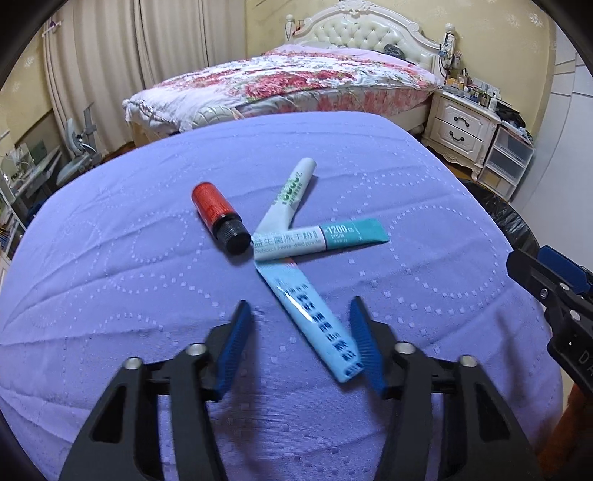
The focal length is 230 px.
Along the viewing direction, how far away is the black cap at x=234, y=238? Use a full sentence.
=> From the lens, the black cap at x=234, y=238 is about 6 inches away.
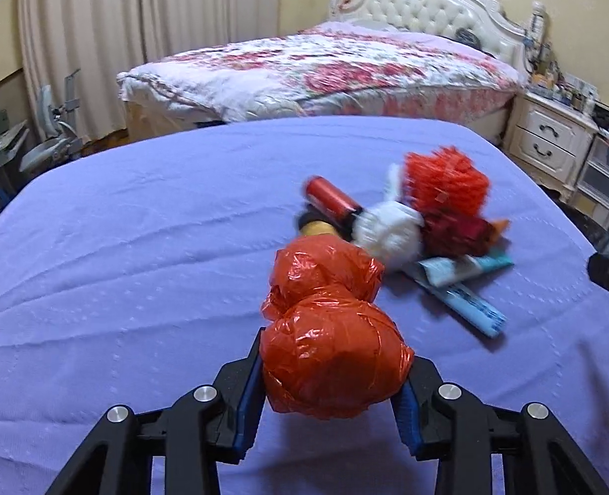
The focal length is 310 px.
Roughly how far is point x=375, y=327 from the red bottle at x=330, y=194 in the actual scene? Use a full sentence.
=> From point x=375, y=327 to the red bottle at x=330, y=194 it is 6 inches.
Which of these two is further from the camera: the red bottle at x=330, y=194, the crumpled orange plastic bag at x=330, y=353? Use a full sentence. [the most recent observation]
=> Measured from the camera, the farther of the red bottle at x=330, y=194 and the crumpled orange plastic bag at x=330, y=353 is the red bottle.
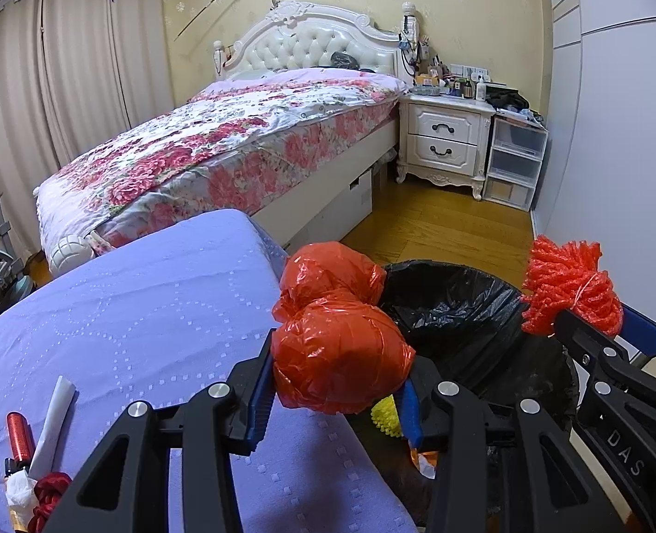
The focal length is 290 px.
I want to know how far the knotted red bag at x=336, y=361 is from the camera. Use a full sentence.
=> From the lens, the knotted red bag at x=336, y=361 is about 3 inches away.
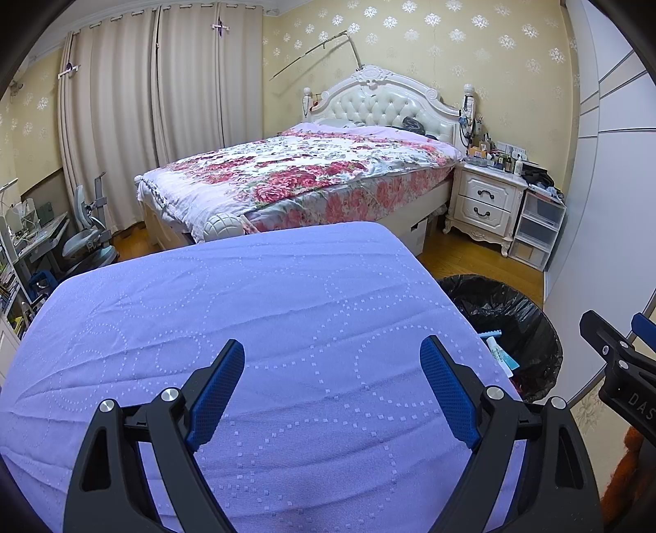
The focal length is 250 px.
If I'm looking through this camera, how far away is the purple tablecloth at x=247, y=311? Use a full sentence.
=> The estimated depth of the purple tablecloth at x=247, y=311 from the camera is 11 inches.
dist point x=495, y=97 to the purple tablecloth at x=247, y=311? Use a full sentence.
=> The distance from point x=495, y=97 to the purple tablecloth at x=247, y=311 is 88 inches.
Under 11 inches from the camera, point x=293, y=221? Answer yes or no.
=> no
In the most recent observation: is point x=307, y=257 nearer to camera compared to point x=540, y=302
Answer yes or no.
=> yes
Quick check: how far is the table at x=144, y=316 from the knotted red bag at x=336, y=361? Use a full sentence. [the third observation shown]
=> Taking depth into account, the table at x=144, y=316 and the knotted red bag at x=336, y=361 are 7 inches apart.
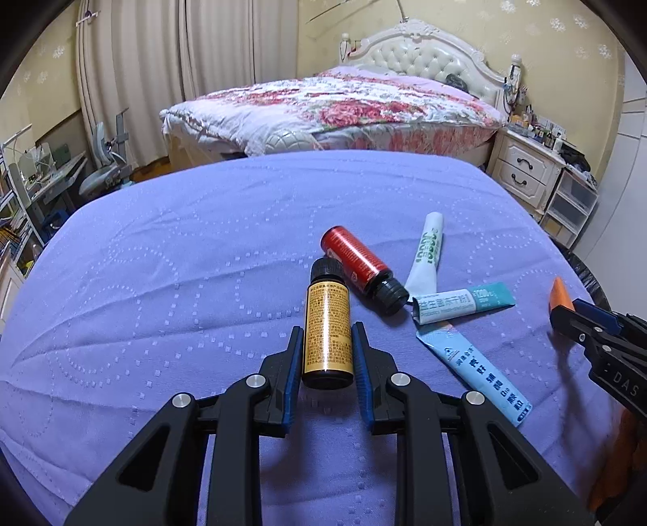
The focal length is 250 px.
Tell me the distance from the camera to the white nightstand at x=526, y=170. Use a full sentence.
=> From where the picture was taken, the white nightstand at x=526, y=170 is about 45 inches away.
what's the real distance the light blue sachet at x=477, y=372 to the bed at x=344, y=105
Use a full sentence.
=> The distance of the light blue sachet at x=477, y=372 from the bed at x=344, y=105 is about 27 inches.
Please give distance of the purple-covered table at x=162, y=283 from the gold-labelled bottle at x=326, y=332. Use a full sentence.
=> The distance from the purple-covered table at x=162, y=283 to the gold-labelled bottle at x=326, y=332 is 6 inches.
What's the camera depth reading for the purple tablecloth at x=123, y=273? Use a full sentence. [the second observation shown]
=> The purple tablecloth at x=123, y=273 appears at a camera distance of 8 inches.
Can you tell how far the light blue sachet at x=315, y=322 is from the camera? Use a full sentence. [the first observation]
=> The camera is separated from the light blue sachet at x=315, y=322 by 4 inches.
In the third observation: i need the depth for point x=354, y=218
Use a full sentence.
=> The distance from the camera to point x=354, y=218 comes out to 52 inches.
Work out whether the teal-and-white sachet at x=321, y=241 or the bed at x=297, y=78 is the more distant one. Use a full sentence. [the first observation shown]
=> Ranking the teal-and-white sachet at x=321, y=241 and the bed at x=297, y=78 by depth, the farther comes out as the bed.
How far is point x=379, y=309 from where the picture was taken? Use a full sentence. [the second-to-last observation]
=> Point x=379, y=309 lies at roughly 11 inches from the camera.
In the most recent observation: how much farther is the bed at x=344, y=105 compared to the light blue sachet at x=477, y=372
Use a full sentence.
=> Behind the light blue sachet at x=477, y=372, at a greater camera distance, sits the bed at x=344, y=105, by 18 inches.
